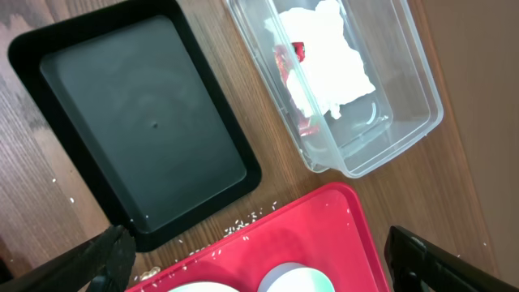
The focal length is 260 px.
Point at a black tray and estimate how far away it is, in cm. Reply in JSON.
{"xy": [112, 68], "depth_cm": 32.8}
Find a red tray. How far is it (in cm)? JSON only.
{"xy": [314, 234], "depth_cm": 42.1}
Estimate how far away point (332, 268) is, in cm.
43.3
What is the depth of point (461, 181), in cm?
53.4
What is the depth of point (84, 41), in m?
0.318
